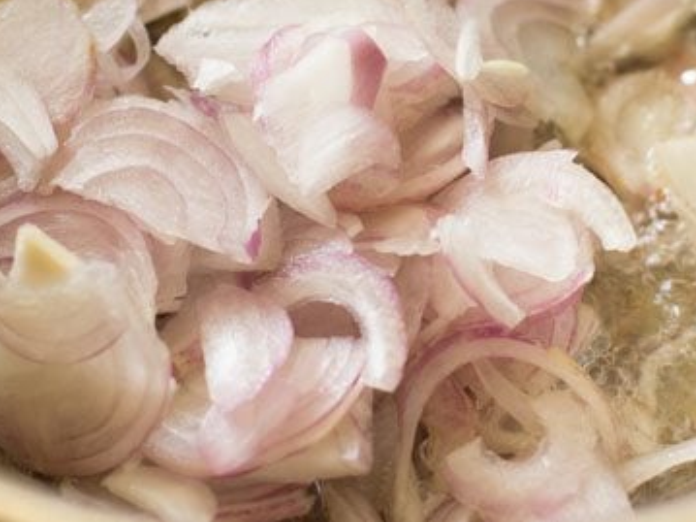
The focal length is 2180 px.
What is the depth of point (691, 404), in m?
0.309
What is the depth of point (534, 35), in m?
0.341
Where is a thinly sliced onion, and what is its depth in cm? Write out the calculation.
Position in the image: (264, 16)
Edges: (156, 51), (400, 6)
Span in the image = sqrt((400 - 156)^2 + (51 - 6)^2) = 248 px
Physical span: about 3.6 cm
Depth = focal length * physical span / span in the image = 2180 * 3.6 / 248 = 31.6 cm
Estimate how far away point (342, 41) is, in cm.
30.1
